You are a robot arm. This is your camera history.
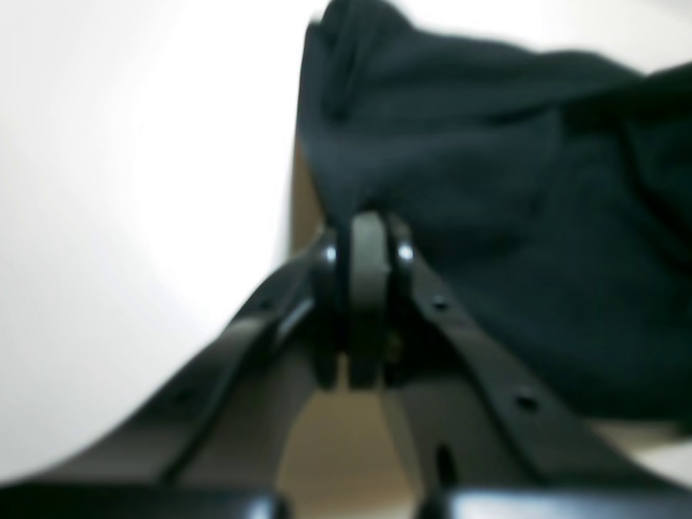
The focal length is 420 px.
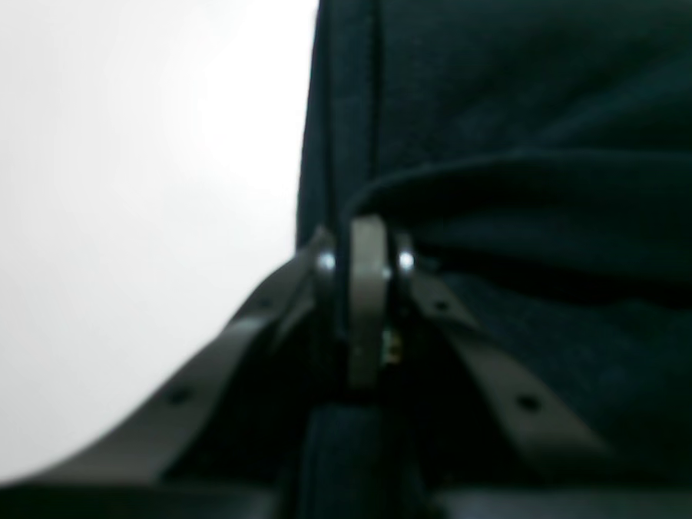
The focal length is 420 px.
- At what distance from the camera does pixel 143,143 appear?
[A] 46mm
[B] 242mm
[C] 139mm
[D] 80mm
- C
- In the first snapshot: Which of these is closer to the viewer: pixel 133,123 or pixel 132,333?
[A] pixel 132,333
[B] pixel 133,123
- A
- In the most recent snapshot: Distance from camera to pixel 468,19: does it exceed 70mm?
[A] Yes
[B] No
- A
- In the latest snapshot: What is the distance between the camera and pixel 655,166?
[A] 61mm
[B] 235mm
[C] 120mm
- C
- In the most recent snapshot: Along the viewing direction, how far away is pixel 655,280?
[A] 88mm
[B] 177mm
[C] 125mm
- C
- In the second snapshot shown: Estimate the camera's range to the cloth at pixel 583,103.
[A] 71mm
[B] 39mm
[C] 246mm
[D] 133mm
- D
